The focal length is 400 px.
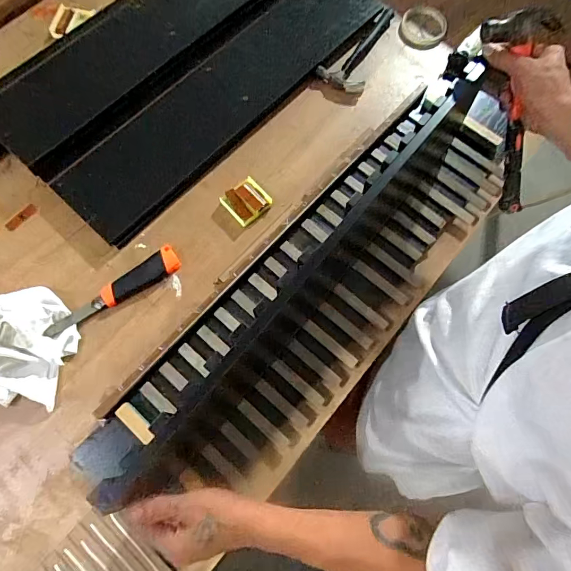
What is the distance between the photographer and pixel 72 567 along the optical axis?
50.2 centimetres

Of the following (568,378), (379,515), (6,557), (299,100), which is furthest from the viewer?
(299,100)

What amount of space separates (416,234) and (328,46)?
1.408ft

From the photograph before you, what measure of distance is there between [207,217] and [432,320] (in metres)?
0.40

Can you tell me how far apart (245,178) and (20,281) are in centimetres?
39.8

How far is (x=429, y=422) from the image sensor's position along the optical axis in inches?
17.33

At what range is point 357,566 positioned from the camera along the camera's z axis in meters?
0.36

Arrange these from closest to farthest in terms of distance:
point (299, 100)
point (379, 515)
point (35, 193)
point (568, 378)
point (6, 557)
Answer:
point (568, 378) → point (379, 515) → point (6, 557) → point (35, 193) → point (299, 100)

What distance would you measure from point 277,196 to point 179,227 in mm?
174

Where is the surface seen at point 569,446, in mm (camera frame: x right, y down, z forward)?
(153, 86, 214)

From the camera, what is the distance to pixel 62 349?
578 mm

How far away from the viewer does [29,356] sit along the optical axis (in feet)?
1.83

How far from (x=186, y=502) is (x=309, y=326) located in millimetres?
288

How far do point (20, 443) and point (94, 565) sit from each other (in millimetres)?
191

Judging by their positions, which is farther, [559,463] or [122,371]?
[122,371]

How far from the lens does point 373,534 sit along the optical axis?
37.3 cm

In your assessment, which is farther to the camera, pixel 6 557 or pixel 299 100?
pixel 299 100

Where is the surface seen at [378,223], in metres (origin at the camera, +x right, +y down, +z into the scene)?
(0.151, -0.101, 0.646)

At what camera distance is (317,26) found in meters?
0.76

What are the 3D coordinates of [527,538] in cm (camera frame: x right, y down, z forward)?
(18.9, 19.7, 31.0)

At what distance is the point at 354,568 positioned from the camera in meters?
0.36

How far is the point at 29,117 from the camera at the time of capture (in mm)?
722

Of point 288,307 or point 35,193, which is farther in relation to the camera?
point 35,193
